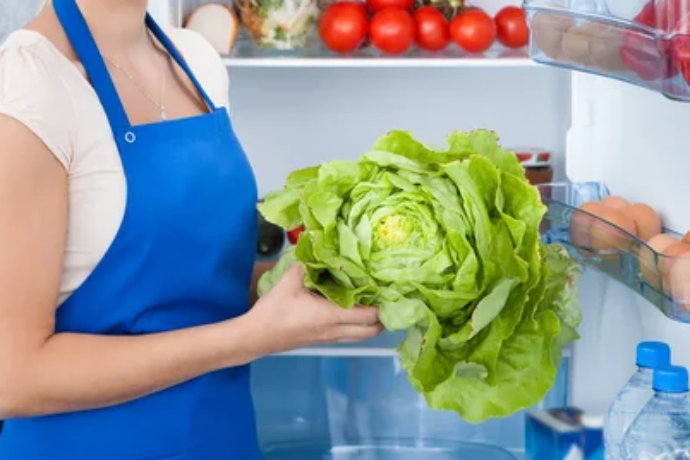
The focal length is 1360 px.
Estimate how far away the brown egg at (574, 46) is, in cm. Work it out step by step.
Edge pixels: (583, 22), (583, 65)
True size ~ 4.1 cm
Size in pixels = 65 - 22 = 43 px
Distance = focal length * true size / size in pixels = 1360 * 4.1 / 43 = 129.7 cm
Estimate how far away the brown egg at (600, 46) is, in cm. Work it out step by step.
Edge pixels: (602, 22), (602, 71)
True size ~ 4.4 cm
Size in pixels = 71 - 22 = 49 px
Distance = focal length * true size / size in pixels = 1360 * 4.4 / 49 = 122.1 cm
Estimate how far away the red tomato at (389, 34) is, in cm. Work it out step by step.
Edge pixels: (391, 7), (391, 56)
True size ~ 7.2 cm
Size in pixels = 56 - 7 = 49 px
Distance = focal length * true size / size in pixels = 1360 * 7.2 / 49 = 199.8 cm
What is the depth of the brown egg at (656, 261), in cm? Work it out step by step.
Edge pixels: (664, 232), (652, 287)
True size ~ 5.3 cm
Size in pixels = sqrt((664 - 652)**2 + (287 - 232)**2) = 56 px
Distance = focal length * true size / size in pixels = 1360 * 5.3 / 56 = 128.7 cm
